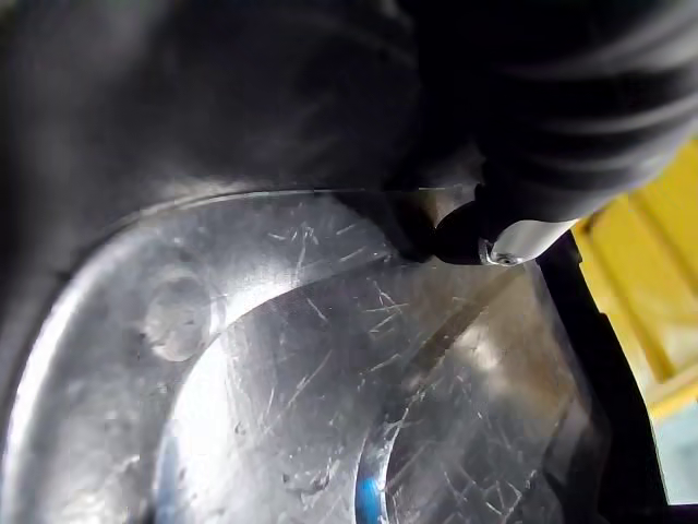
**Question:** How far does the camera sit from point (237, 32)? I need it in millimetres.
**Answer:** 61mm

**Question:** need distance point (207, 237) to point (293, 48)
I need it in millimetres.
**Answer:** 46mm

**Question:** How far is point (237, 32) located from point (148, 425)? I need it in millimetres.
**Answer:** 80mm

